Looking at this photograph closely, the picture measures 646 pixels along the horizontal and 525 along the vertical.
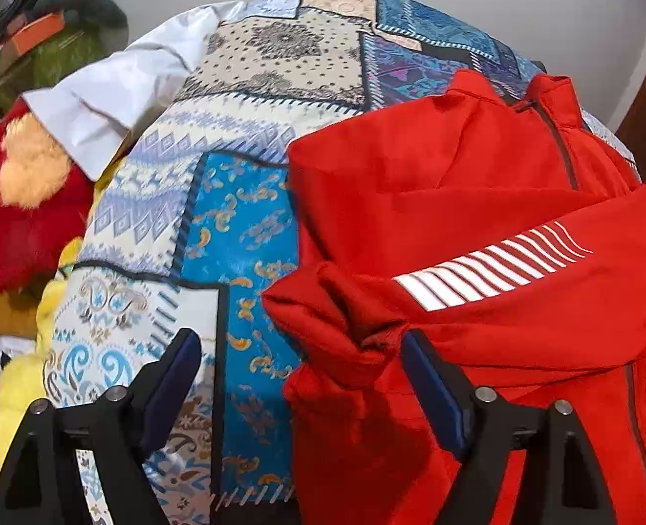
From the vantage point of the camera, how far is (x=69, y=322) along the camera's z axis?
130 millimetres

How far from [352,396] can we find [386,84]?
14.15 inches

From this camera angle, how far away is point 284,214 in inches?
9.14

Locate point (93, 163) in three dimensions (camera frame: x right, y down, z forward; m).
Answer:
(-0.251, -0.108, 0.246)

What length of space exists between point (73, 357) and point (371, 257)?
8.02 inches

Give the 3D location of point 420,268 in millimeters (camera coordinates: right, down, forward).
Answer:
(69, 4, 205)

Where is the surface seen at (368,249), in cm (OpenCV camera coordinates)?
(3.2, -0.9, 21.0)

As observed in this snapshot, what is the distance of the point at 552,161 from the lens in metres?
0.213

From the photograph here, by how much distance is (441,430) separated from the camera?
0.076 metres

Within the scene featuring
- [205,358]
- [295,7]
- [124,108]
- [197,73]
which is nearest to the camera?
[205,358]

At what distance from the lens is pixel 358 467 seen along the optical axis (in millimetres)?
153

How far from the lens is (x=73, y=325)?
0.426 ft

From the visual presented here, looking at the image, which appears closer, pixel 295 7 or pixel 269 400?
pixel 269 400

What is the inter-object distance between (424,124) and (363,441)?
25.7 cm

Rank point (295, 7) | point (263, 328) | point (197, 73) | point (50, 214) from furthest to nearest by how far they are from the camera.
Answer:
point (295, 7) → point (197, 73) → point (50, 214) → point (263, 328)

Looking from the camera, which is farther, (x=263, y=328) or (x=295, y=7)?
(x=295, y=7)

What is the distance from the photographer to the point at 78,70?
26.7cm

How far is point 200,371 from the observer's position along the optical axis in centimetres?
14.9

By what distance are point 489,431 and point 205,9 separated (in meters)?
0.677

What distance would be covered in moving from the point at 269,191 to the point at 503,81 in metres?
0.473

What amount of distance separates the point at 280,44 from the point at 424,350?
0.411 metres

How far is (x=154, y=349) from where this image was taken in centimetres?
14.2

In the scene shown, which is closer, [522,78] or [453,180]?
[453,180]
